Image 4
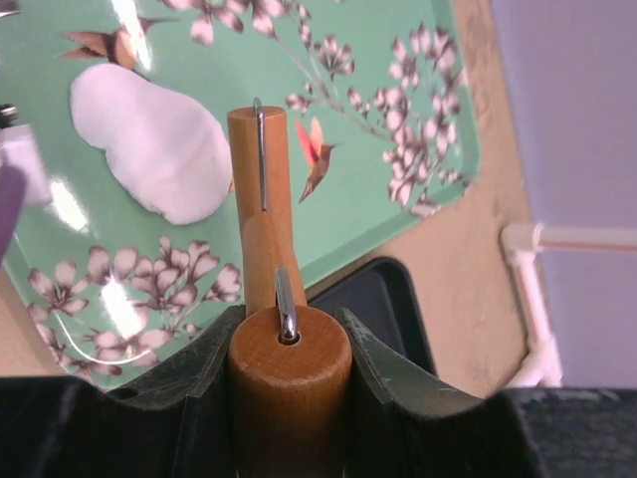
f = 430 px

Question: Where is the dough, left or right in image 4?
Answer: Left

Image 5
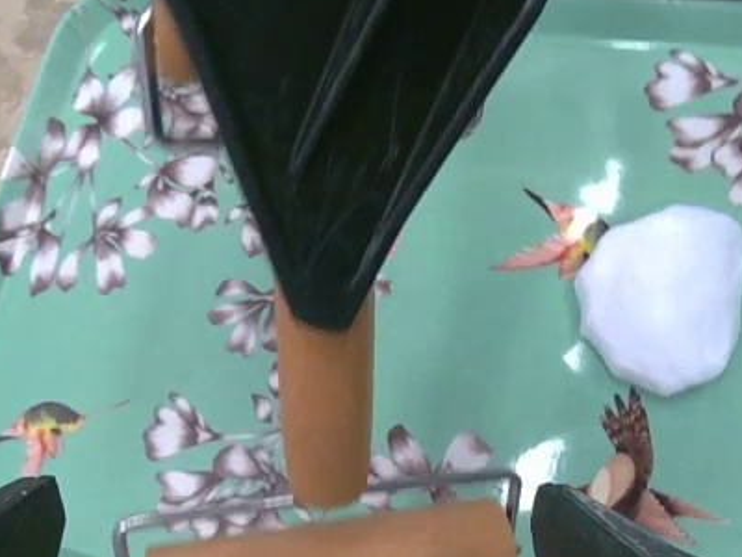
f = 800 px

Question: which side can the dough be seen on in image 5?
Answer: Right

